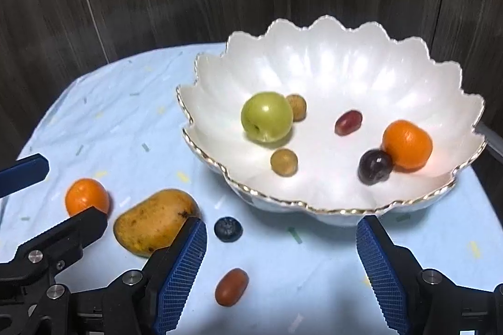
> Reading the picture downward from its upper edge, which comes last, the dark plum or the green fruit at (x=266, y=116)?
the dark plum
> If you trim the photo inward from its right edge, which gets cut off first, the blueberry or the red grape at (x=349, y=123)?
the red grape
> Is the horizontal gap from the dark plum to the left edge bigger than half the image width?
yes
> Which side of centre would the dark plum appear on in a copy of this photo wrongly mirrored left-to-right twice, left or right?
right
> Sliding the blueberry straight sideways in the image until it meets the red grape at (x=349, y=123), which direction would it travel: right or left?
right
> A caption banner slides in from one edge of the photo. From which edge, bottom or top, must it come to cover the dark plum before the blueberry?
top
